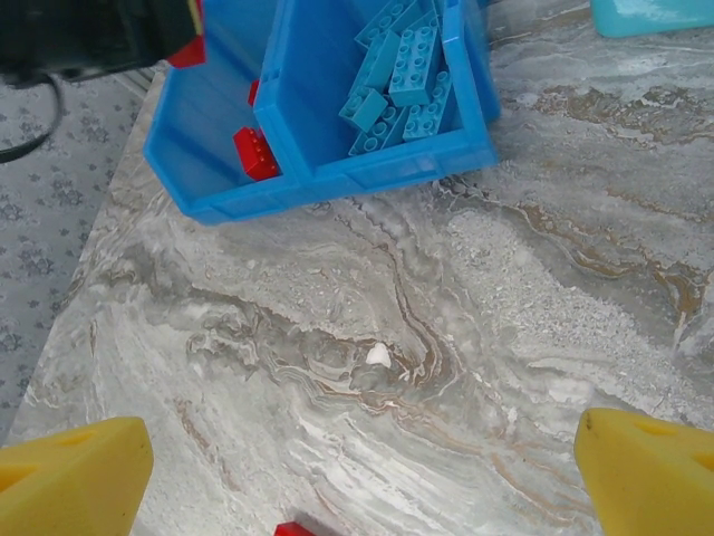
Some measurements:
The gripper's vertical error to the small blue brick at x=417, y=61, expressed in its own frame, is 73 millimeters up.
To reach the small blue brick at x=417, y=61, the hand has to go right.
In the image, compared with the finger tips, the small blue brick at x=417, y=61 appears higher.
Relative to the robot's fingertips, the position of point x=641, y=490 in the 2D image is lower.
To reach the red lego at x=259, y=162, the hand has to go left.
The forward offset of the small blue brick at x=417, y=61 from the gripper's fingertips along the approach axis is 332 millimeters.
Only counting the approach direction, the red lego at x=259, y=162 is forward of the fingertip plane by 381 millimeters.
